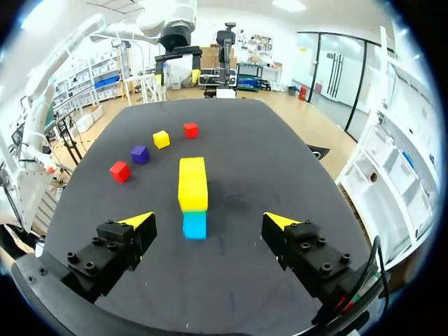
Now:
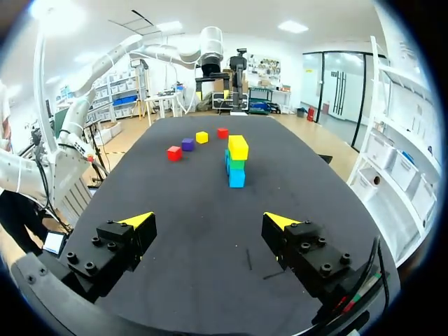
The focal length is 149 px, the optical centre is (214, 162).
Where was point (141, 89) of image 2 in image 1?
[123, 68]
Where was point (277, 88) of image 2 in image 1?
[268, 65]
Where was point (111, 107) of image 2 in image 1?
[92, 90]
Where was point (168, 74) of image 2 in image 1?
[151, 51]
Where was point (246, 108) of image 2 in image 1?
[234, 84]
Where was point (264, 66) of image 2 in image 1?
[255, 42]
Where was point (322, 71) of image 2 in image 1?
[317, 51]
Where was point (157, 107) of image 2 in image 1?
[140, 86]
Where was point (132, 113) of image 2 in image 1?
[115, 94]
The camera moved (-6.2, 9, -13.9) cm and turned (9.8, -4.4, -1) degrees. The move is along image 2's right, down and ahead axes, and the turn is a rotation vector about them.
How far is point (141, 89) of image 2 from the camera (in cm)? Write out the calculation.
Match in image 1: (123, 68)
Lens distortion: too large to triangulate
Depth ≈ 361.0 cm
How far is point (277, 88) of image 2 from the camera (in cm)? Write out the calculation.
Match in image 1: (268, 65)
Lens distortion: too large to triangulate
Depth ≈ 408.6 cm
